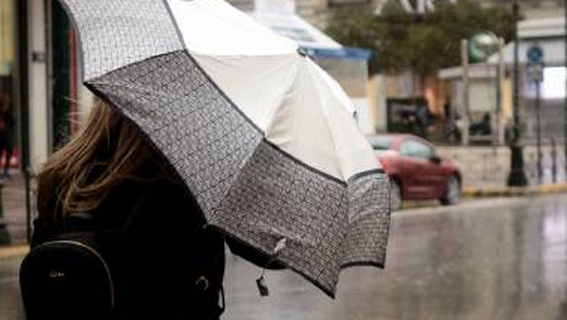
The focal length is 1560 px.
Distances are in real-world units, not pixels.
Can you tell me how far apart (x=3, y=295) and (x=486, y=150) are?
35.0 meters

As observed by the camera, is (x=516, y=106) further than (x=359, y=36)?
No

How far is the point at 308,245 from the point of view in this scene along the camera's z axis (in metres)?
3.87

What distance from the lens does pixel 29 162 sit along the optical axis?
32.0 m

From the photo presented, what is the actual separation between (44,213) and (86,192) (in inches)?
6.1

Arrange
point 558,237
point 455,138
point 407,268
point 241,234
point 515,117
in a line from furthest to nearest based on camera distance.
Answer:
point 455,138, point 515,117, point 558,237, point 407,268, point 241,234

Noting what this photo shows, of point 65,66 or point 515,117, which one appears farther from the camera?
point 515,117

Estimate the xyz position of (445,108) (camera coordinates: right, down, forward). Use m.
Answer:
(6.36, -2.03, 61.51)

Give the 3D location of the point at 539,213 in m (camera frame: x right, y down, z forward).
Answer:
(3.90, 0.81, 23.80)

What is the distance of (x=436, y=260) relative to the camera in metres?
16.4

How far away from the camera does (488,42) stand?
5401cm

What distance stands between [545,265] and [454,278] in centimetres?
149

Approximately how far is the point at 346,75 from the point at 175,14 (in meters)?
31.0

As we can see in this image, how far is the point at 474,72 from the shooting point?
51.6m

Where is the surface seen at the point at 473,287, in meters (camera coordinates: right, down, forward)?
(1.69, 1.14, 13.85)

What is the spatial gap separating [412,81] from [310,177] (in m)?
59.4

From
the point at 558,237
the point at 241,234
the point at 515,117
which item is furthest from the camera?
the point at 515,117

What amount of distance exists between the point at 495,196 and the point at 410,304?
649 inches

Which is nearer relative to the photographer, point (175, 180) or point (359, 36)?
point (175, 180)

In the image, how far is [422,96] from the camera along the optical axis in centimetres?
6251

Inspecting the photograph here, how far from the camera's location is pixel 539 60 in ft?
106

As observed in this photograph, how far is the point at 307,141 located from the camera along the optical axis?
3.97 metres

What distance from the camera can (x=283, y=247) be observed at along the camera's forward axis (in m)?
3.80
